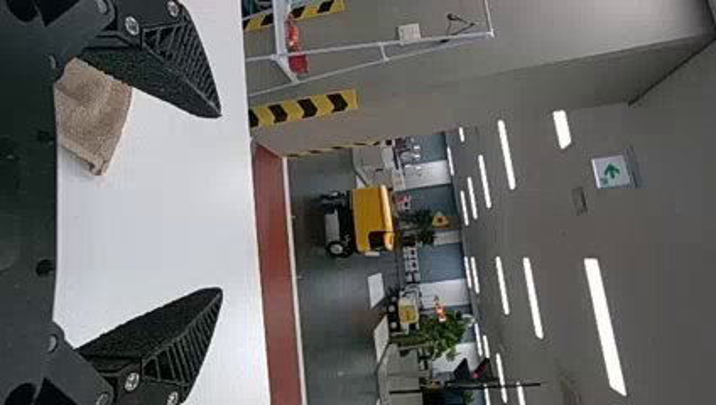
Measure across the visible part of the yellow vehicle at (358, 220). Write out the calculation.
Physical size ≈ 71.0 cm
Edges: (354, 189), (362, 251)
Size in the image = √((362 − 354)² + (251 − 189)²) = 63 px
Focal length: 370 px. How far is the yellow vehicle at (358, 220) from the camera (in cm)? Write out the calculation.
Distance = focal length × physical size / size in the image = 370 × 71.0 / 63 = 417.0 cm
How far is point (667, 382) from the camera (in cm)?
264.4
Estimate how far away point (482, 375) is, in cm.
588.3
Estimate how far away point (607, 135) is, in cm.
302.1
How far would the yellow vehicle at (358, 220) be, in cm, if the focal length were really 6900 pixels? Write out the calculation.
Distance = focal length × physical size / size in the image = 6900 × 71.0 / 63 = 7776.2 cm
